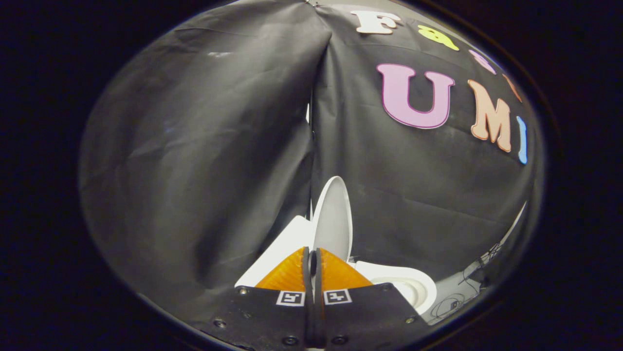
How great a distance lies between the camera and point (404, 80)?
42.2 cm

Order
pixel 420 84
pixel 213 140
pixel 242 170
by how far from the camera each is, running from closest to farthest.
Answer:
pixel 213 140, pixel 242 170, pixel 420 84

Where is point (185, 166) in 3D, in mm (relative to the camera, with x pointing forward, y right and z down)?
(213, -243, -27)

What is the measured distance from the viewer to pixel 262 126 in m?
0.35

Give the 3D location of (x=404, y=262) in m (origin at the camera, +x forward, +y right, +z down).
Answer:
(0.659, 0.501, 0.543)

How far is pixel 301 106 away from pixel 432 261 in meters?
1.10

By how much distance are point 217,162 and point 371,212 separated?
2.082 feet

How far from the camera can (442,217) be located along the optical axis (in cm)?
52.0

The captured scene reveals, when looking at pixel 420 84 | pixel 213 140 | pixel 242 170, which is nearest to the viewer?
pixel 213 140

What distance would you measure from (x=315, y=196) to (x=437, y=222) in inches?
23.18

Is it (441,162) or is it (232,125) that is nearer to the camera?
(232,125)

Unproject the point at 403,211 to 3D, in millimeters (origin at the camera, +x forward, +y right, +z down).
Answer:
(599, 382, 162)

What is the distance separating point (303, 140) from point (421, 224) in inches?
25.90

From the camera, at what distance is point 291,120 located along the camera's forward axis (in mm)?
449

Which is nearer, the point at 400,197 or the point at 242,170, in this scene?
the point at 242,170

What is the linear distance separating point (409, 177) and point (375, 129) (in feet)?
0.85

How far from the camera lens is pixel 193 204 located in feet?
0.78

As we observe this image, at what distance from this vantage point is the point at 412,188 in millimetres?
559

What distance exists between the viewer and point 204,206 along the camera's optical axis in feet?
0.85

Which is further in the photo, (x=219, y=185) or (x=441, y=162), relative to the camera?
(x=441, y=162)

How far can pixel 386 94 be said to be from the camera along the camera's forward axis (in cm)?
48.7

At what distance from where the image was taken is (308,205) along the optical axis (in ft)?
2.02

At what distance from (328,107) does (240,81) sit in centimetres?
33.3
